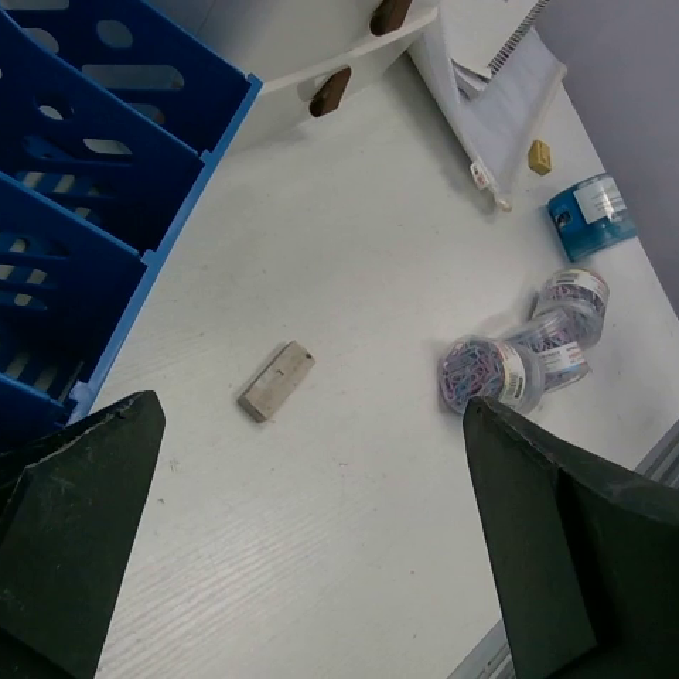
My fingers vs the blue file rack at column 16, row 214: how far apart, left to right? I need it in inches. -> left by 3.9 in
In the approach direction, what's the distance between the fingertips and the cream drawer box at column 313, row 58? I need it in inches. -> 10.0 in
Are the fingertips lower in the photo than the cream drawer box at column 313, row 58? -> yes
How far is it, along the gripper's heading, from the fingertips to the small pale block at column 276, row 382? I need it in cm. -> 11.4 cm
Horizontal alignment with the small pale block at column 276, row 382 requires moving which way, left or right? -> left
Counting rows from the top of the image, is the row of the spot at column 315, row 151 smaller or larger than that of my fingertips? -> smaller
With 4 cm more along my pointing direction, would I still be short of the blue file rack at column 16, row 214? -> yes
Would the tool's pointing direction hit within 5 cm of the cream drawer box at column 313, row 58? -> yes
